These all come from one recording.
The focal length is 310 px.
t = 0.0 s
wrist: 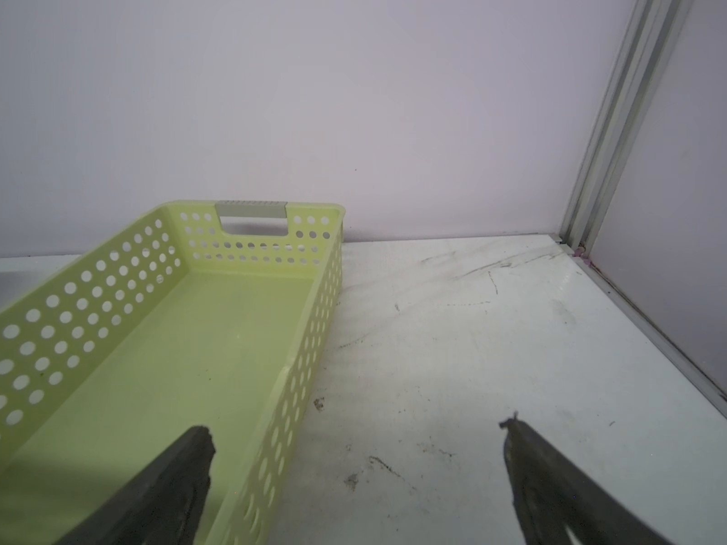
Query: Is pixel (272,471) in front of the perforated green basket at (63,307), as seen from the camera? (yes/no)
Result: yes
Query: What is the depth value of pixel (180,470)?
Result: Looks like 3.1in.
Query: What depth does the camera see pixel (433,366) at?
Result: Approximately 10.1in.
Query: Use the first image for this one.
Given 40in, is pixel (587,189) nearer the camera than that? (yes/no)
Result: yes
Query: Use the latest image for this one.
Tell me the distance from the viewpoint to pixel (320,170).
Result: Roughly 15.4in.
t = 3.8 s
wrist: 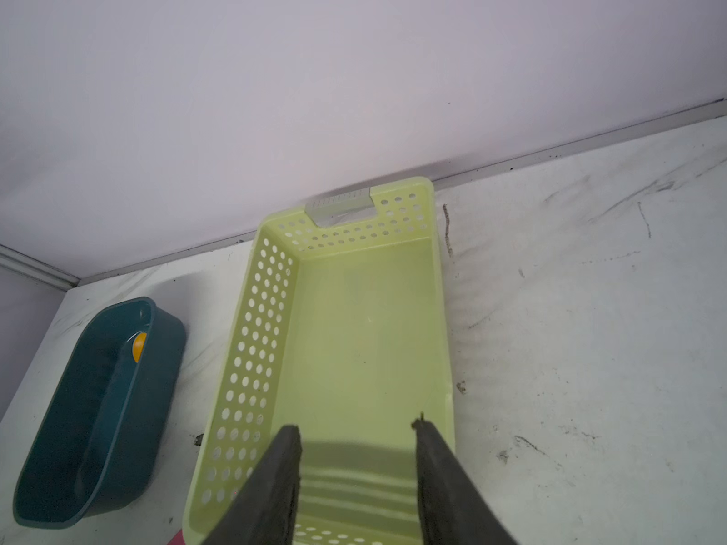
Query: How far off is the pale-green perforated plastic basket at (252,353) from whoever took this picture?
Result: Depth: 12.8in.
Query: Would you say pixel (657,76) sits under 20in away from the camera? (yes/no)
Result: yes
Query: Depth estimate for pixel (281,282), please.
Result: Roughly 14.9in.
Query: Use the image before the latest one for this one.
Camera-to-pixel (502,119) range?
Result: Close to 14.4in.
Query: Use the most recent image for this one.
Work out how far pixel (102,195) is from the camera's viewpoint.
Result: Looks like 18.2in.
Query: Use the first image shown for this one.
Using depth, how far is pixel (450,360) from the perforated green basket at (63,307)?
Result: Somewhere around 12.3in.
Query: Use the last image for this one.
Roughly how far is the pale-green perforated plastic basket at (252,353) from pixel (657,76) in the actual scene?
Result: Somewhere around 19.0in.
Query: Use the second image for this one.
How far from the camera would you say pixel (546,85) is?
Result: About 12.3in from the camera.
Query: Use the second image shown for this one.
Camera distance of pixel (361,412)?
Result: Pixel (361,412) sits about 12.0in away.
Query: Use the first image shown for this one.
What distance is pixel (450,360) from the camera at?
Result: 10.2in, roughly.
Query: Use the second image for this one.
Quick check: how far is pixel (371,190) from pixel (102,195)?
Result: My estimate is 17.5in.
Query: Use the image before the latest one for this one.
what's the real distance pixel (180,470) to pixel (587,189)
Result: Approximately 19.0in.
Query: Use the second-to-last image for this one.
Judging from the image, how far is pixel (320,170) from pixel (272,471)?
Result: It comes to 12.7in.
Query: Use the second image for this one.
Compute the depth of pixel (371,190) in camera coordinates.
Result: 12.4in.
